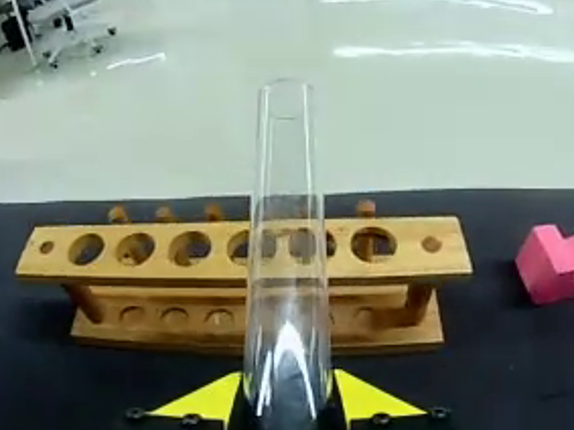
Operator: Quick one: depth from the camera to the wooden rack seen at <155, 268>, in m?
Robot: 0.199 m
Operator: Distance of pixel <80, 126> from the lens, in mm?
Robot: 1962 mm
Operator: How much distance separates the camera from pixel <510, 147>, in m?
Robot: 1.674 m
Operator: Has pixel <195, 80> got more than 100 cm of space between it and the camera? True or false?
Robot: true
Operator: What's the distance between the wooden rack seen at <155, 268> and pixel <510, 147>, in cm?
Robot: 182.9 cm
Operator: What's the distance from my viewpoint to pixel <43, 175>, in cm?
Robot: 170.4 cm
